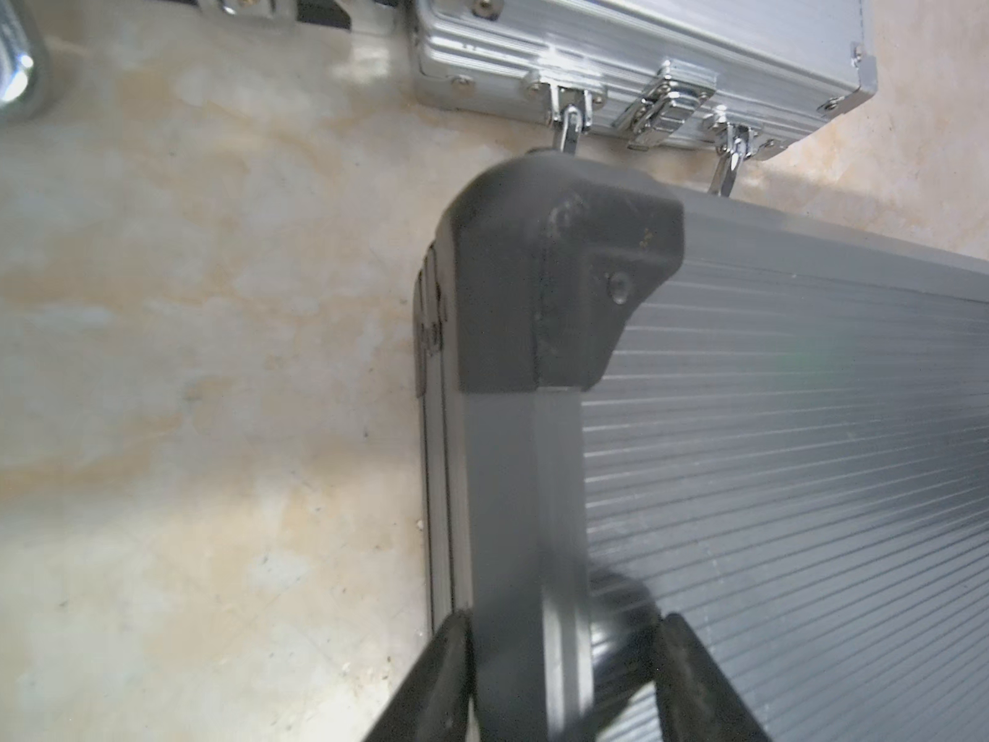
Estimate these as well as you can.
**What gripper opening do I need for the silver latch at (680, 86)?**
2.2 centimetres

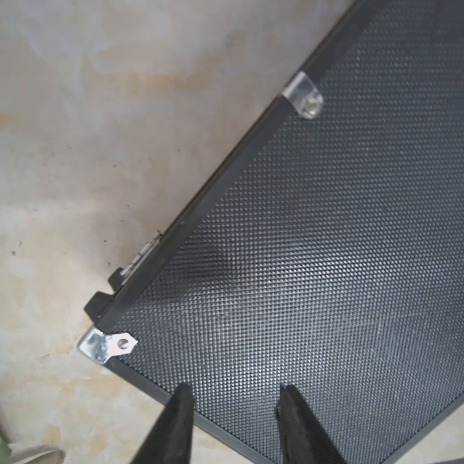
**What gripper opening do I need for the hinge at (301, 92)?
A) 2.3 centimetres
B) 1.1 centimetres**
B

